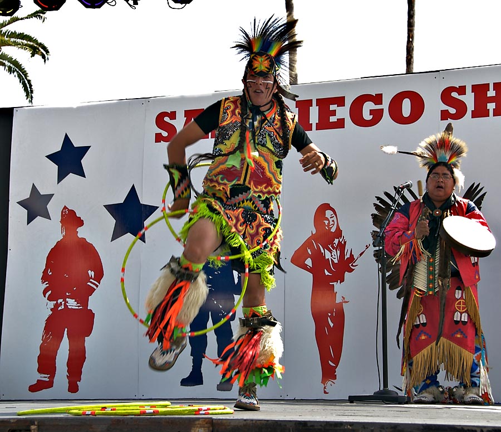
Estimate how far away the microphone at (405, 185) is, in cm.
653.9
